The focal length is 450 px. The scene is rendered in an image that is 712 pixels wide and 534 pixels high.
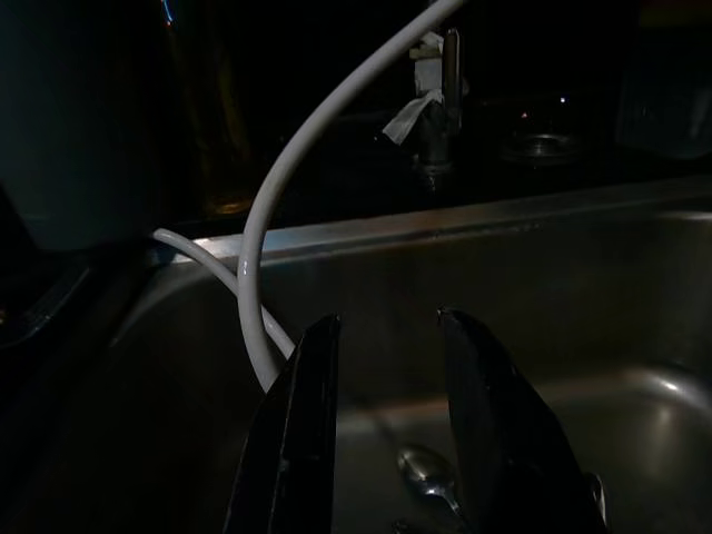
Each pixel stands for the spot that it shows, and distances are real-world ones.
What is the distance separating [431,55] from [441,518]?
372 millimetres

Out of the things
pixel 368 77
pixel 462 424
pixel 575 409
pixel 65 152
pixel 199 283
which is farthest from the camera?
pixel 575 409

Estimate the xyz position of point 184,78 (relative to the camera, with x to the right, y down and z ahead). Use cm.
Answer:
(-12.7, -13.6, 33.2)

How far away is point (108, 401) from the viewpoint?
276mm

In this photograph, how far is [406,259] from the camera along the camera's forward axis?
371 millimetres

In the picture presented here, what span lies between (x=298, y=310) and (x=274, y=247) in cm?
5.7

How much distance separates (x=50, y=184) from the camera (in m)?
0.303

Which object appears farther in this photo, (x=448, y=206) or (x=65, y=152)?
(x=448, y=206)

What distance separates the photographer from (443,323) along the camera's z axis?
0.109 m

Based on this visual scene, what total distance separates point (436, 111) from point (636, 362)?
303 millimetres

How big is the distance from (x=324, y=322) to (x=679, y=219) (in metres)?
0.384

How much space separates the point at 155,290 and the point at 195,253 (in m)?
0.041

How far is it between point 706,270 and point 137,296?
455mm

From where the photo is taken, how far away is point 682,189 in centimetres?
37.8

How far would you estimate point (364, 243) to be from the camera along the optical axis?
0.367 meters

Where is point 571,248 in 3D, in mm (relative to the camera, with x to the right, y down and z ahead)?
(182, -11, 377)

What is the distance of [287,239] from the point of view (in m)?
0.371

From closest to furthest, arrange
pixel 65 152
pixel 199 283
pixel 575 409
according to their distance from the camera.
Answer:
1. pixel 65 152
2. pixel 199 283
3. pixel 575 409

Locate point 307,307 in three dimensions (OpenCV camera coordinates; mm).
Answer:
(-40, 39, 378)

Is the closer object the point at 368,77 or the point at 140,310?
the point at 368,77

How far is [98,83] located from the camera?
11.62 inches

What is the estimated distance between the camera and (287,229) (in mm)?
376

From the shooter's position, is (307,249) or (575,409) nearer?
(307,249)
